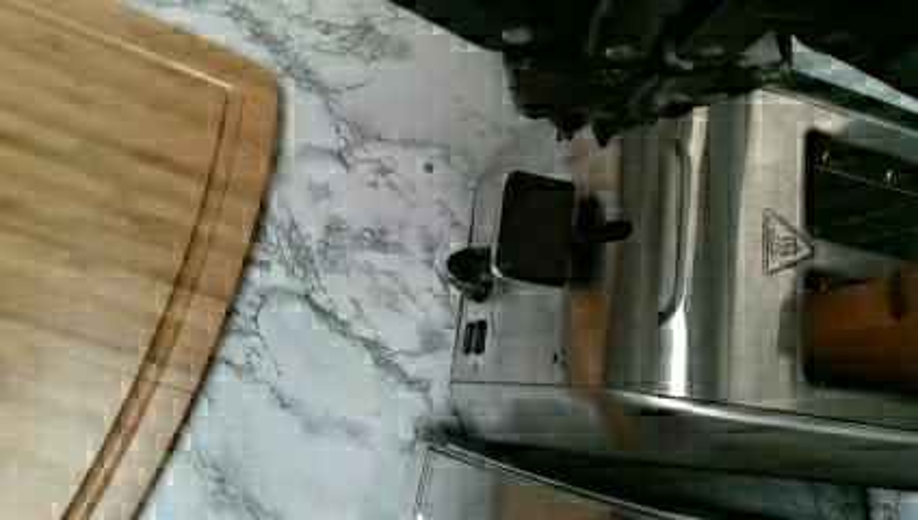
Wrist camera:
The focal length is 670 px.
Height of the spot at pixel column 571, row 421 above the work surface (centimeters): 14.3
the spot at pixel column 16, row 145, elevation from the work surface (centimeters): 1.8
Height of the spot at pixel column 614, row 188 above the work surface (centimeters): 16.3
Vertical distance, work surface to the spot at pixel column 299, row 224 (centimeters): 0.0
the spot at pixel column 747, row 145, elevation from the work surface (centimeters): 18.8
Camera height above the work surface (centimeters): 35.8
